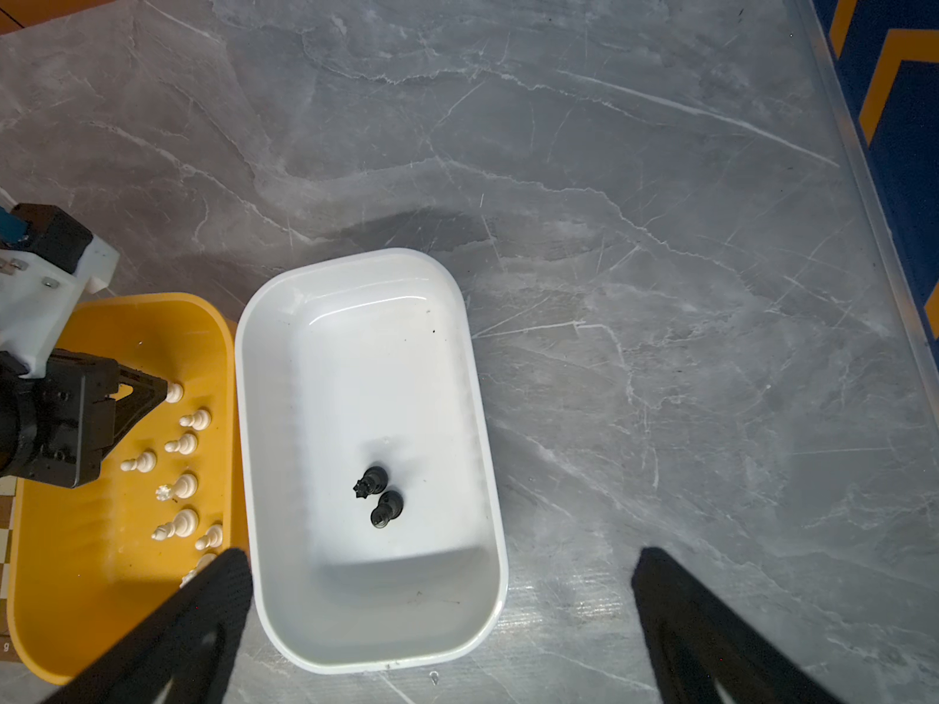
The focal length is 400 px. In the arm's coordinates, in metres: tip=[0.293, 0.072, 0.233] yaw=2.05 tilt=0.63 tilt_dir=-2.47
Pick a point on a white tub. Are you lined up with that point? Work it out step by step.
White tub: at (378, 367)
Going straight down, the gripper lands at: (476, 455)
Offset right in the picture ≈ -0.080 m
Offset up in the picture ≈ 0.065 m
Picture right, in the arm's axes = (cos(yaw), sin(yaw)) = (cos(2.05), sin(2.05)) = (-0.461, 0.887)
Picture up, in the arm's axes = (-sin(yaw), cos(yaw)) = (-0.887, -0.461)
Move = offset right × picture right + offset up × picture up = -0.080 × (-0.461, 0.887) + 0.065 × (-0.887, -0.461) = (-0.021, -0.101) m
Goal = tip + move = (0.293, 0.072) + (-0.021, -0.101) = (0.272, -0.029) m
Length of the move = √((-0.021)² + (-0.101)²) = 0.103 m
Lined up (within 0.02 m)? 0.103 ≥ 0.02, so no
